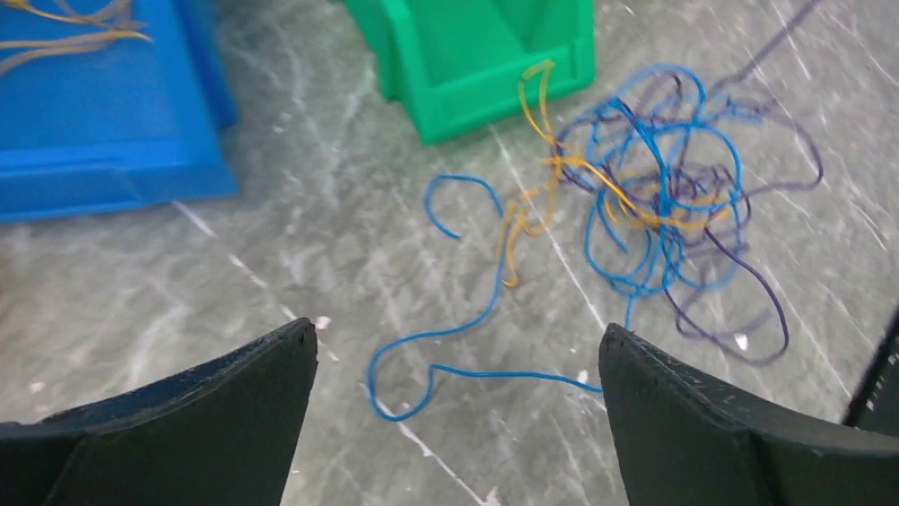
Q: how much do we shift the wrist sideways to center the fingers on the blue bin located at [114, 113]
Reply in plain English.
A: Looks like 19.7 centimetres to the left.
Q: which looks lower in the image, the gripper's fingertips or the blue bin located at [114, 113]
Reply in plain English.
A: In the image, the gripper's fingertips appear lower than the blue bin located at [114, 113].
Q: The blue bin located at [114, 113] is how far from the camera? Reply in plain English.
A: The blue bin located at [114, 113] sits about 26.7 centimetres away.
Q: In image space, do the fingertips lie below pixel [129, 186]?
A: Yes.
